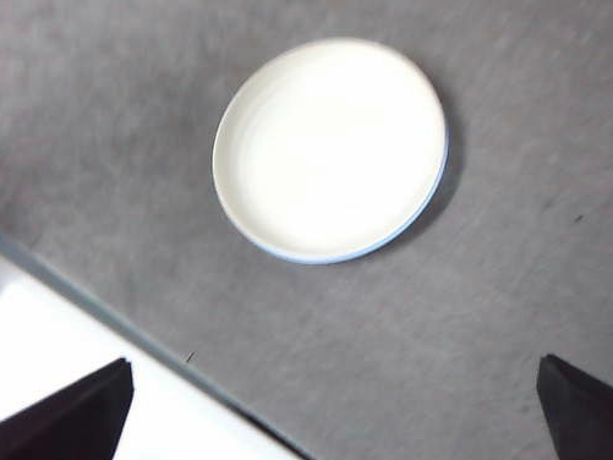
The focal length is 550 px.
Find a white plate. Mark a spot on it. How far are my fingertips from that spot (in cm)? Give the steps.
Where the fingertips would meet: pixel (339, 374), depth ≈ 12.3 cm
White plate: pixel (332, 140), depth ≈ 49.4 cm
Ahead = object depth - fingertip depth = 49.4 - 12.3 = 37.1 cm
Right of the fingertips ≈ -0.4 cm
Down from the fingertips ≈ -12.1 cm
Total distance = sqrt(ahead^2 + right^2 + down^2) = sqrt(37.1^2 + (-0.4)^2 + (-12.1)^2) = 39.0 cm
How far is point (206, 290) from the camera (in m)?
0.484
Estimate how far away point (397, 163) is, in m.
0.467
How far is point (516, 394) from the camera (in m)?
0.388
